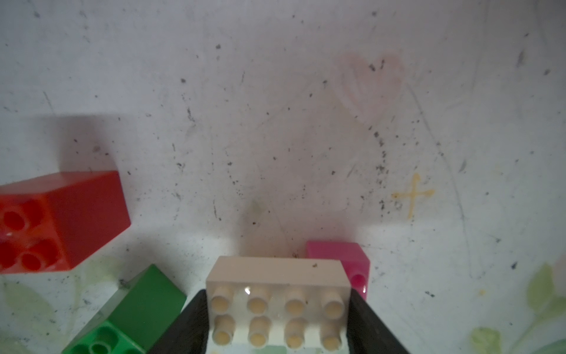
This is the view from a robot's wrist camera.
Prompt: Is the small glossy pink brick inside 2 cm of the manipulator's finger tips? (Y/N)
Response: N

